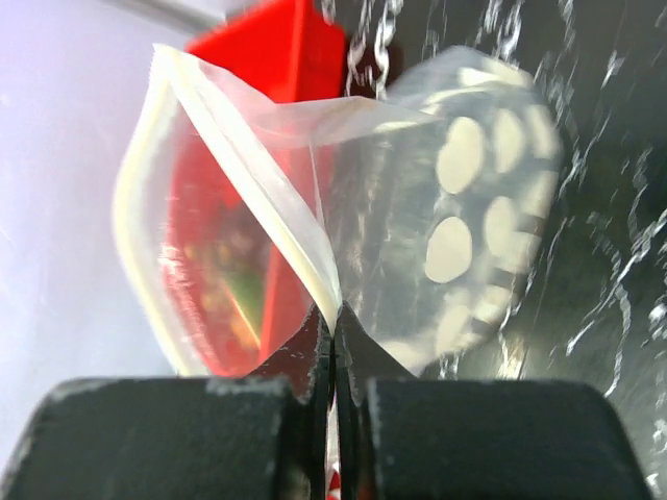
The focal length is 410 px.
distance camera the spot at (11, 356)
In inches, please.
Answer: 25.7 inches
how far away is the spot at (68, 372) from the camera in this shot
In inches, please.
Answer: 28.1 inches
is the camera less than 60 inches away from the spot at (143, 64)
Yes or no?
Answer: yes
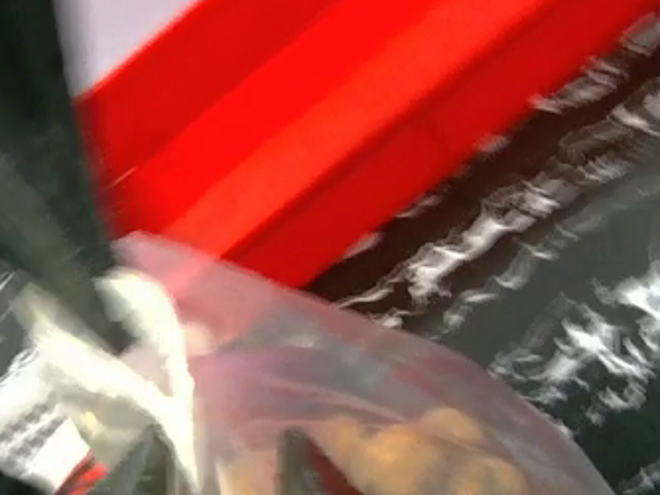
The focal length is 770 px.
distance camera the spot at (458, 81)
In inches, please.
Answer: 17.9 inches
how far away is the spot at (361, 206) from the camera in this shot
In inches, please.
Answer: 18.7 inches
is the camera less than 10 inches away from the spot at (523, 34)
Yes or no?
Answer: no
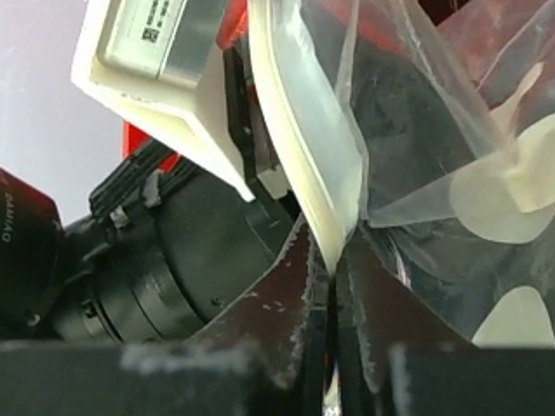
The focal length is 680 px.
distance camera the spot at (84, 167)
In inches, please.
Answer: 29.8 inches
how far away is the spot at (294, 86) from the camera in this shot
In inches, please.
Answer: 5.0 inches
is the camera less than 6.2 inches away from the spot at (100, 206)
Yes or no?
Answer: no
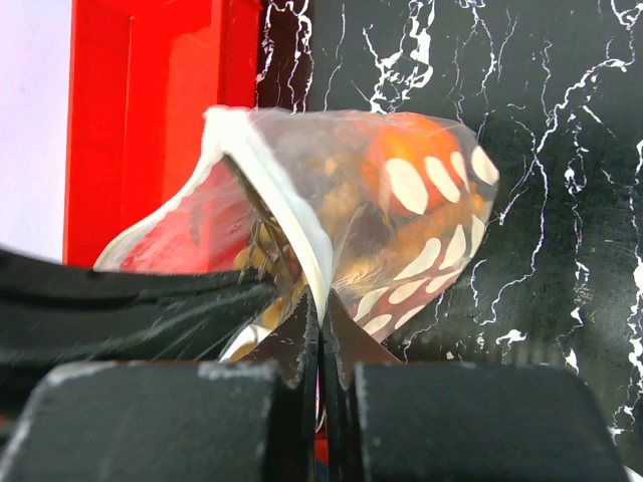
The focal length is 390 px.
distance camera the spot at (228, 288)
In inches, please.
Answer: 7.4 inches
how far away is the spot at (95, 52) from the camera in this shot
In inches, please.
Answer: 21.4 inches
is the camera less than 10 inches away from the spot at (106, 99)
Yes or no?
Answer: no
